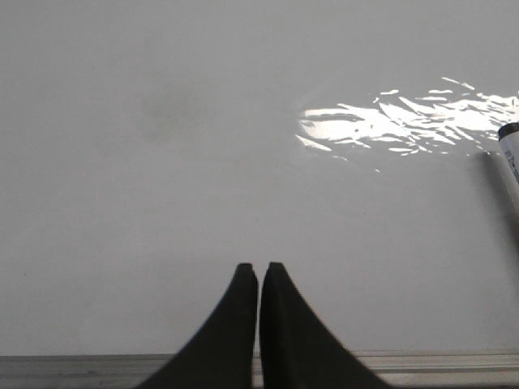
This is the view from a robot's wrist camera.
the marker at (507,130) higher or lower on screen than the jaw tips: higher
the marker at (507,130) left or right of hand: right
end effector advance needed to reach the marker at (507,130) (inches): 6.1
